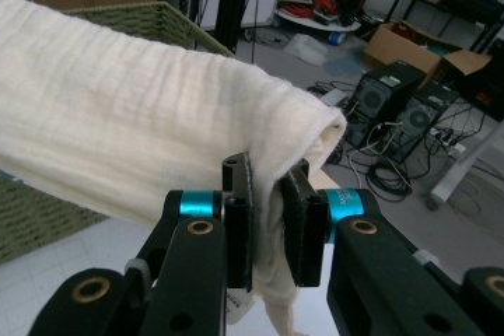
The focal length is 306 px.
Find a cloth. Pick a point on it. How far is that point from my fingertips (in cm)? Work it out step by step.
Where the fingertips would meet: pixel (255, 185), depth ≈ 11.2 cm
Cloth: pixel (108, 119), depth ≈ 14.8 cm
Ahead = object depth − fingertip depth = 14.8 − 11.2 = 3.6 cm
Right of the fingertips ≈ -6.8 cm
Down from the fingertips ≈ -3.0 cm
Straight-line distance = √(ahead² + right² + down²) = √(3.6² + (-6.8)² + (-3.0)²) = 8.3 cm
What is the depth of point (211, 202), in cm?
8.3
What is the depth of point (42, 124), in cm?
14.5
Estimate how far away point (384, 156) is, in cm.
157.5
